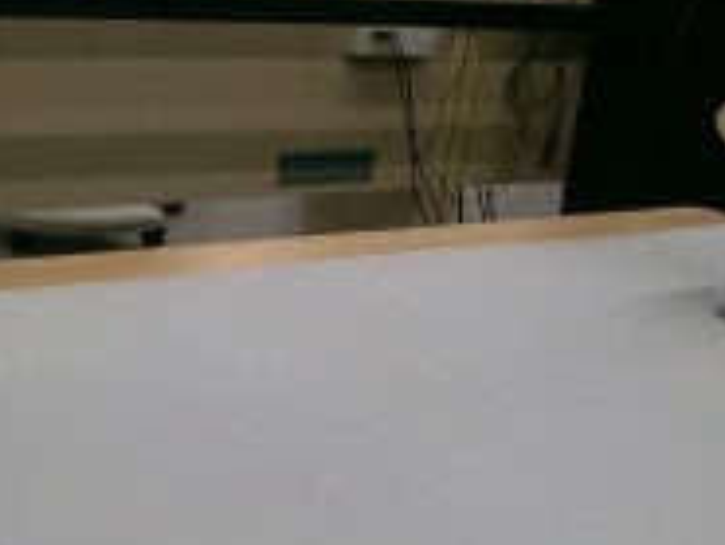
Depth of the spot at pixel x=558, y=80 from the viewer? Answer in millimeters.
roughly 1815 millimeters
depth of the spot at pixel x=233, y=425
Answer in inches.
roughly 12.7 inches
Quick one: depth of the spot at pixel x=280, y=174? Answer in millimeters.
roughly 1651 millimeters
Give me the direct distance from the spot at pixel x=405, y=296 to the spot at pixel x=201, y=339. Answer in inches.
roughly 4.9 inches
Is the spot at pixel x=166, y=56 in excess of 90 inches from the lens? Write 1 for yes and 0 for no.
0
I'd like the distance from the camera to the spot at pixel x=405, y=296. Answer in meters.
roughly 0.468 meters
